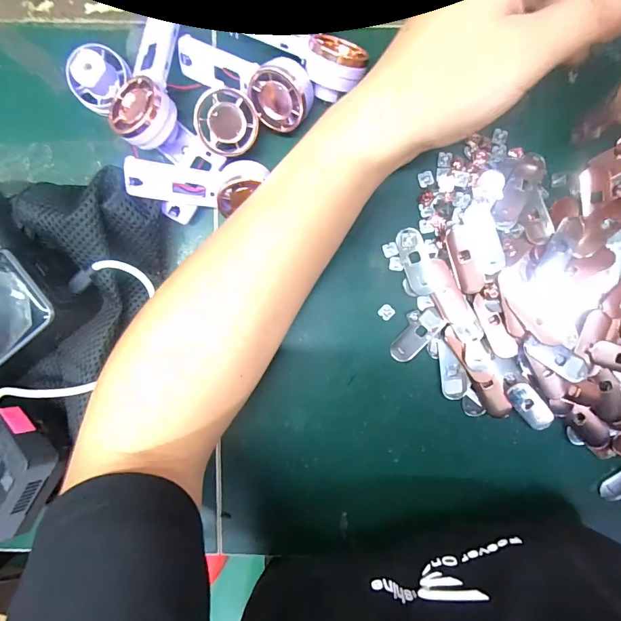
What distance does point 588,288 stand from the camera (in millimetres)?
268

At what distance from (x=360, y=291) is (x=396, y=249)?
1.60 inches

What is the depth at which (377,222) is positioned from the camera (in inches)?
10.97

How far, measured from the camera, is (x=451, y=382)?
11.36 inches

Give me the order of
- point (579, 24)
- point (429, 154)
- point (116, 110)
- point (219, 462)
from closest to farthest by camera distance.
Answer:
point (579, 24) → point (116, 110) → point (429, 154) → point (219, 462)

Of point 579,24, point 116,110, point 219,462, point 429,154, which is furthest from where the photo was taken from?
point 219,462

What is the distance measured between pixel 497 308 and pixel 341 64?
7.63 inches

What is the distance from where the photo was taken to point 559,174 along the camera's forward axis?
271mm

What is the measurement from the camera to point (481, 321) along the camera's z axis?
0.276 m

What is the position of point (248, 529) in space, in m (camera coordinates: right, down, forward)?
(-0.051, 0.178, 0.309)

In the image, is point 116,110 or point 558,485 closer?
point 116,110

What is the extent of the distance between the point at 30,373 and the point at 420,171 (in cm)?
33.1

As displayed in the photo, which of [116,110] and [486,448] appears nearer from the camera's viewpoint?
[116,110]

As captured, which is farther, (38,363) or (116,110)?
(38,363)

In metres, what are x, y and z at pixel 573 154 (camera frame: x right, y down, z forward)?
(0.185, -0.110, 0.267)

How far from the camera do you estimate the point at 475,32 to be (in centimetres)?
17.5

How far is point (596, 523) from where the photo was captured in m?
0.297

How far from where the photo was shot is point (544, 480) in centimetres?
29.8

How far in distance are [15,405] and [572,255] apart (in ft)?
1.324

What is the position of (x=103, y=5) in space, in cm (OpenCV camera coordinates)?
(-14.7, -21.6, 26.9)

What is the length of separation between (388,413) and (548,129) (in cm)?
23.8

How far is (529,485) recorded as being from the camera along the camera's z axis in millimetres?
298

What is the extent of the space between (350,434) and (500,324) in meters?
0.140
